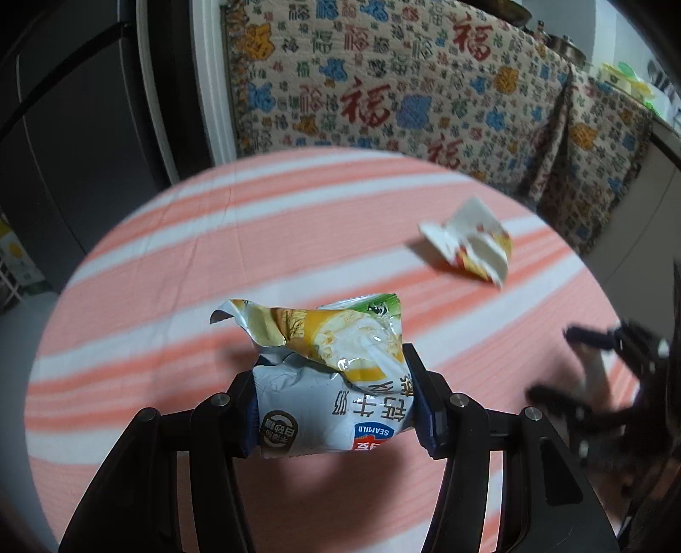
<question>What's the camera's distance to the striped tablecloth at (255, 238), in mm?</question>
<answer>223 mm</answer>
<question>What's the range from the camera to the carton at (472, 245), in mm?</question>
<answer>211 mm</answer>
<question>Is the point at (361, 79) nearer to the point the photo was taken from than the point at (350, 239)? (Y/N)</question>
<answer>N</answer>
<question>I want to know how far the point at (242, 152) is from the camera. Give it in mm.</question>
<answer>549 mm</answer>
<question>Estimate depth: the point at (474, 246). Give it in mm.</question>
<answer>210 mm</answer>
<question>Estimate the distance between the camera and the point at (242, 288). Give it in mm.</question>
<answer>189 mm</answer>
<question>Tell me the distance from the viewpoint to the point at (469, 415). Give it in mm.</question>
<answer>67 mm</answer>
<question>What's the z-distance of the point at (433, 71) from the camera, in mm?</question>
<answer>431 mm</answer>
